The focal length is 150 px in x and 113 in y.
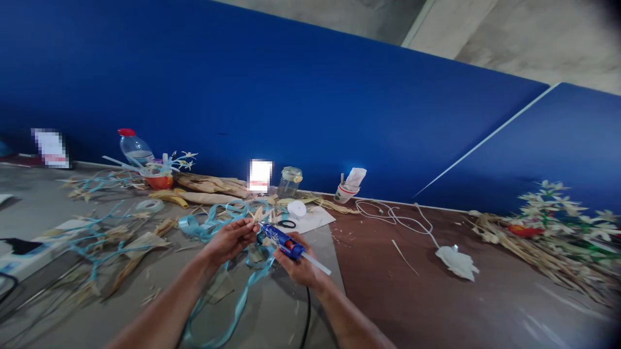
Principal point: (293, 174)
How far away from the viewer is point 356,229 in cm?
49.7

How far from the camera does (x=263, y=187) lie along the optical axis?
54.1 cm

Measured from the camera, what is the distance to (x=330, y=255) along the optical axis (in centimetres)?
40.0

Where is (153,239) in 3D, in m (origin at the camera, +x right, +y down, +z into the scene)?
(-0.315, 0.194, 0.348)

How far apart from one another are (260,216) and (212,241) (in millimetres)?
103

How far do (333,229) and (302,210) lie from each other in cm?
12.1

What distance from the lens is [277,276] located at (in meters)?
0.334

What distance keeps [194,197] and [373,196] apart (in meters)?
0.667

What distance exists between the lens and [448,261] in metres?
0.435

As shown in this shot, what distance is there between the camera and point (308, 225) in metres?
0.474

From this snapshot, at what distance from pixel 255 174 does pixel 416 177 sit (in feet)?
1.985

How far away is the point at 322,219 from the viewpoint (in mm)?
508

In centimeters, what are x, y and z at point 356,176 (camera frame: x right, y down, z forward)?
(21.7, 0.9, 52.8)

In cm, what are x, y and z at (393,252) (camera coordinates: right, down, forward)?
(28.8, 29.8, 44.3)

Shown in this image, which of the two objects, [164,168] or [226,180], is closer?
[164,168]

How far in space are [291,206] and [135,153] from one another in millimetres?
517

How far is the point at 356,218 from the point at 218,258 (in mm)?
442

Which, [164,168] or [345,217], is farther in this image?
[345,217]

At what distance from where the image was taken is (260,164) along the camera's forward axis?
52.2 cm

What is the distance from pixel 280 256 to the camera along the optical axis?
279 mm
